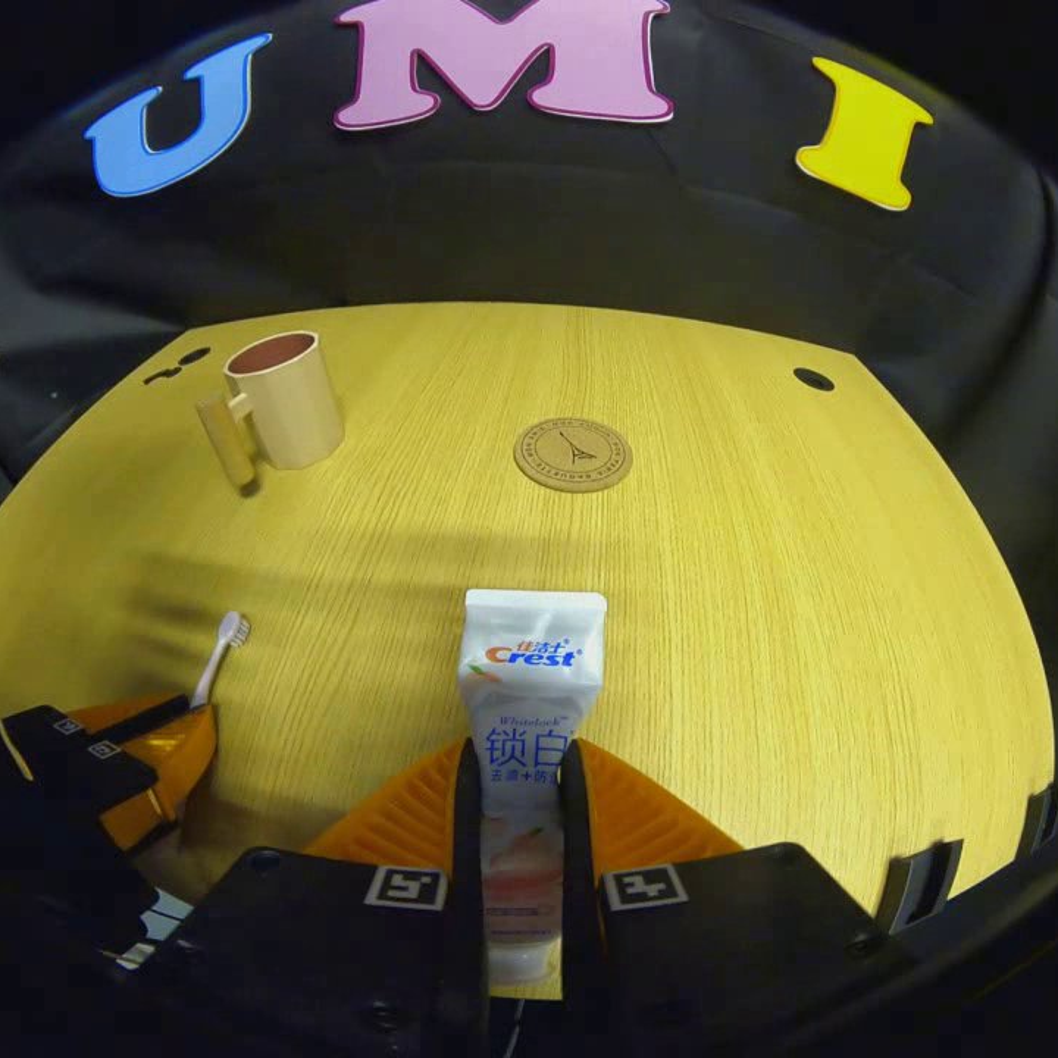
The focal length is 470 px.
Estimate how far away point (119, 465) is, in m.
0.372
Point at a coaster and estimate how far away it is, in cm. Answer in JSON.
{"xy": [569, 450], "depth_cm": 34.8}
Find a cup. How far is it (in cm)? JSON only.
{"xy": [282, 394], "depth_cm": 29.6}
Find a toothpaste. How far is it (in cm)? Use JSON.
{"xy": [531, 673], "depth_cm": 12.4}
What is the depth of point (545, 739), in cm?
12.4
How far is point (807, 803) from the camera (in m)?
0.171
